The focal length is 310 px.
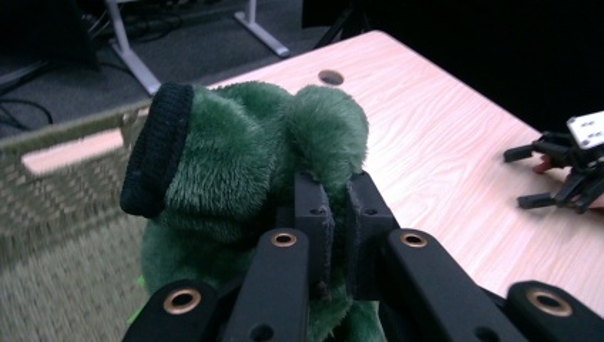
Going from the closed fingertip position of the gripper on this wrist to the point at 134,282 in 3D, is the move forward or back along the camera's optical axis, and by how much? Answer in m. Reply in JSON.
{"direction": "forward", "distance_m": 0.195}

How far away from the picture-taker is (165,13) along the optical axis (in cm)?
183.1

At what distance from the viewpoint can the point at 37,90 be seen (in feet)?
4.369

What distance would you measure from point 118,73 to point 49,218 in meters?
1.390

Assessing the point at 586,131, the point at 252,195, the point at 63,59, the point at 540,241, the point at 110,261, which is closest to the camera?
the point at 252,195

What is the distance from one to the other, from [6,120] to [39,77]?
0.279 m

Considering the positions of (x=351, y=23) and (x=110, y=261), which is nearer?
(x=110, y=261)

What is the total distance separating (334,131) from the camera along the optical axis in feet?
0.331

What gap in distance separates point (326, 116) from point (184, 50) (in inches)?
70.82

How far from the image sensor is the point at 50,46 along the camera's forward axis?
121.5 cm

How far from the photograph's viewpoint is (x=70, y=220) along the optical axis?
0.336 metres

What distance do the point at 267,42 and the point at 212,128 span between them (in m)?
1.832

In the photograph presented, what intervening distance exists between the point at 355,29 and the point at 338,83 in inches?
49.45

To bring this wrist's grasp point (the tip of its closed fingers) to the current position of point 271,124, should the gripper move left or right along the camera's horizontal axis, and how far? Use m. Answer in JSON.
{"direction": "left", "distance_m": 0.022}

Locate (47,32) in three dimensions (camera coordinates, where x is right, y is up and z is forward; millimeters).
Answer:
(-967, 529, 1167)

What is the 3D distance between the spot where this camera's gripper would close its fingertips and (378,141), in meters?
0.405

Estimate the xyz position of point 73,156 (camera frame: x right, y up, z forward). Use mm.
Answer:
(-288, 19, 386)

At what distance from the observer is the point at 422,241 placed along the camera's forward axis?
0.072 metres

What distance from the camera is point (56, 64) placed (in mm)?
1429

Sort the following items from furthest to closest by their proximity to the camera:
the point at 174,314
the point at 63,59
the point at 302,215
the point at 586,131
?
the point at 63,59, the point at 586,131, the point at 302,215, the point at 174,314

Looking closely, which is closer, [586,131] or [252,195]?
[252,195]

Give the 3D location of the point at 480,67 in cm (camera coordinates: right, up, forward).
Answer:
(64.2, 37.3, 110.5)

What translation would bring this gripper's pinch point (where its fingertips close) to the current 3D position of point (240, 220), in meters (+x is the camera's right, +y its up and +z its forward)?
(-0.033, -0.011, 0.003)

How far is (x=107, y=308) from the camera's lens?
292 mm

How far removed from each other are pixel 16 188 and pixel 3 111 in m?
1.350

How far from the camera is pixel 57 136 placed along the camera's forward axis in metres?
0.274
